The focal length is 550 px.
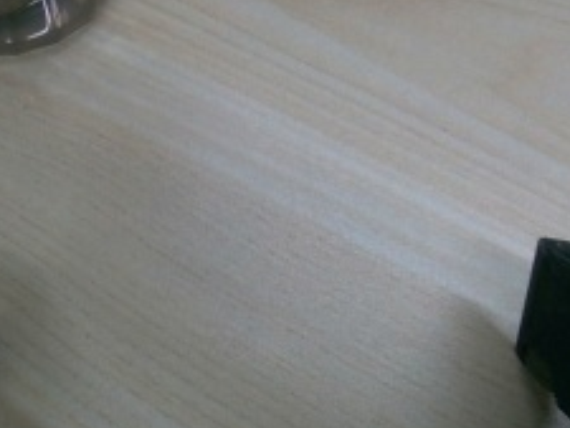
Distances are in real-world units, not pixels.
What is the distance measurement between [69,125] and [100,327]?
0.152 feet

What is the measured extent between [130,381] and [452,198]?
0.073 m

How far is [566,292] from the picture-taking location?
0.081 m

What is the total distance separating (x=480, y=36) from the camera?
14.1cm

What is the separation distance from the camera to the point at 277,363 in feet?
0.321

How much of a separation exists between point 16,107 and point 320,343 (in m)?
0.082

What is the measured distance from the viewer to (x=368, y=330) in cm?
10.3

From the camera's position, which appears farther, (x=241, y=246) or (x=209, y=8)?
(x=209, y=8)

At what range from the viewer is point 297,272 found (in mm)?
106

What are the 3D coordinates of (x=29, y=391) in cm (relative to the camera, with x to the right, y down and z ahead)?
(-4.4, 3.1, 8.9)

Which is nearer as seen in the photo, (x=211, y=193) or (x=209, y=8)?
(x=211, y=193)

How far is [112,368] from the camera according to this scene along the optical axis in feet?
0.305

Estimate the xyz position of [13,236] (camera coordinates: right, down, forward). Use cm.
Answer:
(-5.3, 0.4, 10.1)

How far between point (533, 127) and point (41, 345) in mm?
112

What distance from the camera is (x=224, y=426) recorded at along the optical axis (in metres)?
0.091

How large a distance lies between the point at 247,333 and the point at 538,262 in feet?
0.156

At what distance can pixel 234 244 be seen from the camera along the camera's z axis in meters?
0.107

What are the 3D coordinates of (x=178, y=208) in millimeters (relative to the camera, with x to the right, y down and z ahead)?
(-22, -1, 109)

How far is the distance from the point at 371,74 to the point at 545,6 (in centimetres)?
5.2

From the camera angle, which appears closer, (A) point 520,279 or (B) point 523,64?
(A) point 520,279

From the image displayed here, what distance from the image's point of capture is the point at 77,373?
0.092 m
